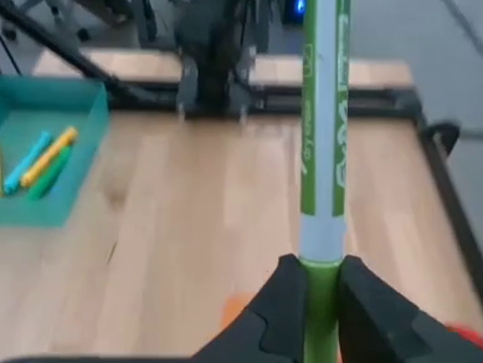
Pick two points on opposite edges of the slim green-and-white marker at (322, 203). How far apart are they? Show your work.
Real size ≈ 1.1 cm
Edge pixels: (301, 203), (344, 204)
Size in the image = √((344 - 301)² + (204 - 203)²) = 43 px
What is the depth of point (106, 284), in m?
0.503
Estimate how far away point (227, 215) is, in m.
0.581
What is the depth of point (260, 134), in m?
0.690
